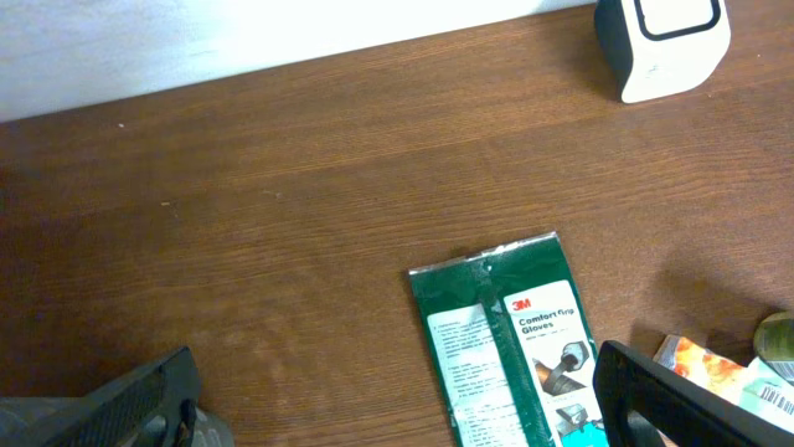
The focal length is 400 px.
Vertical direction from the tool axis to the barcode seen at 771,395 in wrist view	down
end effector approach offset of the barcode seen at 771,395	145 mm
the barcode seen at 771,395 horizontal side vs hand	right
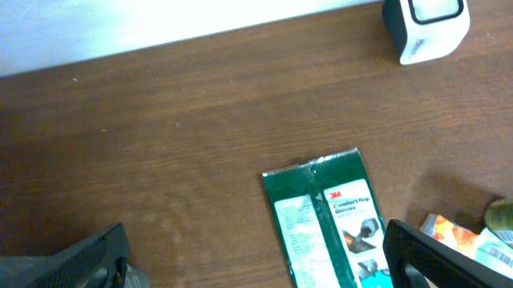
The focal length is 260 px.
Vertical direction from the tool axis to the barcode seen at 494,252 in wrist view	down
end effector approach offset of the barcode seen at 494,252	147 mm
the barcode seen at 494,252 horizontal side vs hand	right
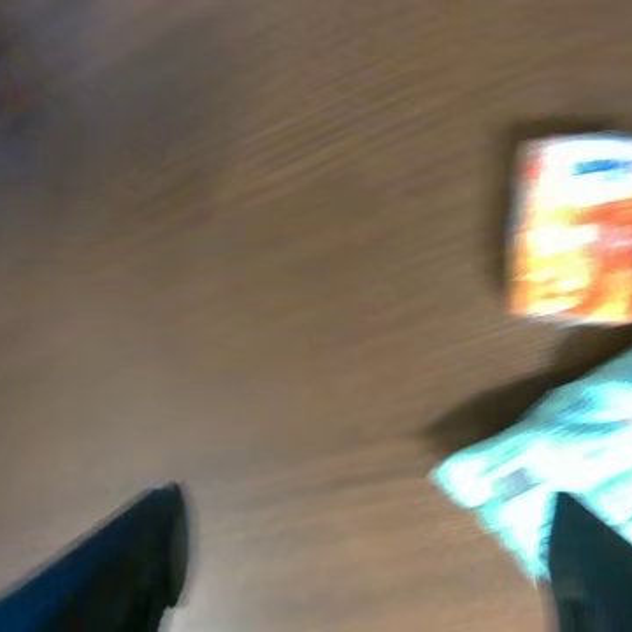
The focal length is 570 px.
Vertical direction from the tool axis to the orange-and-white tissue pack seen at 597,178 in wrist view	up
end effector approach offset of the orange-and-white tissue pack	165 mm
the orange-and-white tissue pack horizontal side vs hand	right
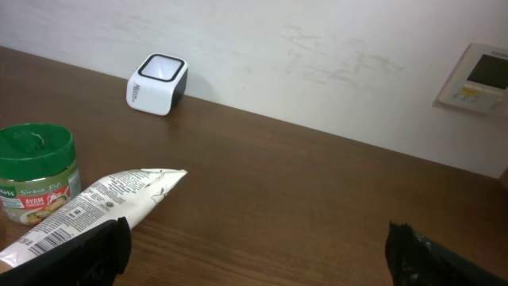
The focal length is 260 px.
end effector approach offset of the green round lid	135 mm
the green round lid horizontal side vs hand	left
